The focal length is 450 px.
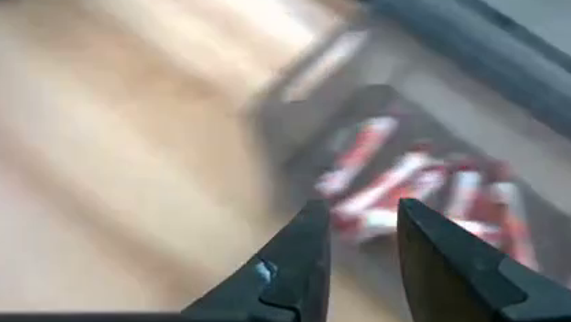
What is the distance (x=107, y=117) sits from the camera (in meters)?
0.280

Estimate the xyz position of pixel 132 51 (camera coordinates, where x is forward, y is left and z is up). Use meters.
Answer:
(0.302, 0.100, 0.072)

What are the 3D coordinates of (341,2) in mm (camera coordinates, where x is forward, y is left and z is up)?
(335, -44, 122)

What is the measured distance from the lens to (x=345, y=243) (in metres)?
0.244

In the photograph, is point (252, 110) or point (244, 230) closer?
point (244, 230)

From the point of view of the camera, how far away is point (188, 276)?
0.798 feet

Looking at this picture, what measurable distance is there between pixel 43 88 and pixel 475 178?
269mm

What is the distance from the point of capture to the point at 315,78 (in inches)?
11.94

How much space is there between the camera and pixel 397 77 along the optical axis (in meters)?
0.307

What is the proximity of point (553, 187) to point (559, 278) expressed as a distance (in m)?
0.060

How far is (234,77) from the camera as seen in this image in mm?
299

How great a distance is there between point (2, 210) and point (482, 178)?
0.270m

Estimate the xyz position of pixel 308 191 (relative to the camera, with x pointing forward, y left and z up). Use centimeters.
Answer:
(26.6, -1.5, -1.8)

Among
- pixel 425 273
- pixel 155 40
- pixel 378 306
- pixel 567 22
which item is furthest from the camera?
pixel 567 22

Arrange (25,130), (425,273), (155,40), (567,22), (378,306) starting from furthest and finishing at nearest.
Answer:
1. (567,22)
2. (155,40)
3. (25,130)
4. (378,306)
5. (425,273)

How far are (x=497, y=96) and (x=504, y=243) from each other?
0.114 metres

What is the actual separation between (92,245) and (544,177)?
0.272 meters

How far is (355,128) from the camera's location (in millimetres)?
285

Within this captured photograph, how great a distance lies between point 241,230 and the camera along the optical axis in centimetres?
25.5

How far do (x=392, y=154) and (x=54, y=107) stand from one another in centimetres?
20.6

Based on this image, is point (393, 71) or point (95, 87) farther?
point (393, 71)

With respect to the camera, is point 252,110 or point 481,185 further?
point 252,110

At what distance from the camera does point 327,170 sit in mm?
272
